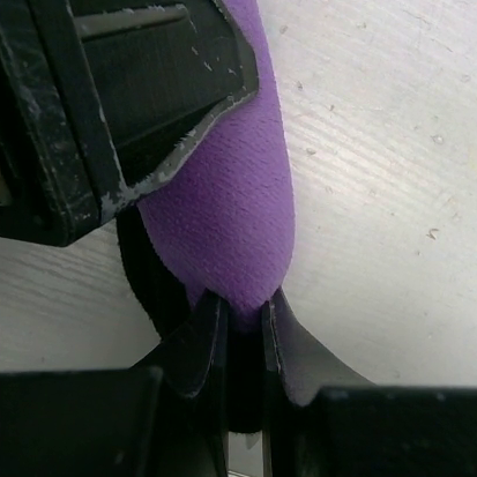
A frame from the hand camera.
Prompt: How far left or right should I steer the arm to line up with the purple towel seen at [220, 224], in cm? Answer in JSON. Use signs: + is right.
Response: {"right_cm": -0.7}

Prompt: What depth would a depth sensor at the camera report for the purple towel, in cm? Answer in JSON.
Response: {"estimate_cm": 12.0}

